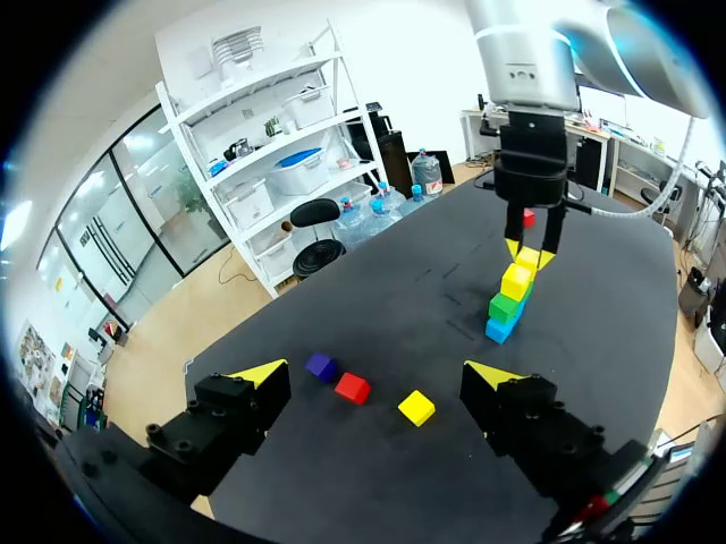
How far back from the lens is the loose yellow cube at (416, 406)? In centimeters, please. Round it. Approximately 24 cm.
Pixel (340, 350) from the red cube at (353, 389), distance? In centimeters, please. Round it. Approximately 9 cm.
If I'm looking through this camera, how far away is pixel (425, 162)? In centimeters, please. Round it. Approximately 191 cm.
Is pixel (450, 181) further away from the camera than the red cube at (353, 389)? Yes.
